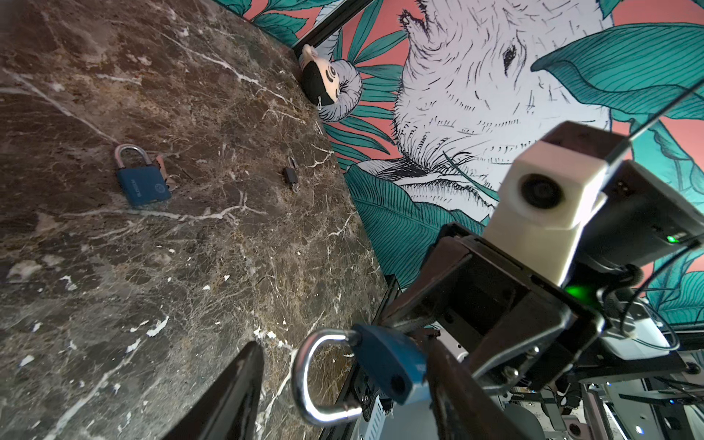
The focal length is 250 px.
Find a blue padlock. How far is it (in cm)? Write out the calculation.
Position in the image: (143, 184)
Edge pixels: (124, 144), (151, 202)
Size in pixels = sqrt((151 - 124)^2 + (202 - 144)^2) = 64 px
Actual size: about 6.6 cm
Depth = focal length * actual size / size in pixels = 250 * 6.6 / 64 = 25.8 cm
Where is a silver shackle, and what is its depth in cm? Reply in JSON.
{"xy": [321, 416], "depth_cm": 8.9}
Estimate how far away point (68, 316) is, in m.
0.19
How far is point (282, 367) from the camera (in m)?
0.34
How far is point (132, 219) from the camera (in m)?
0.25
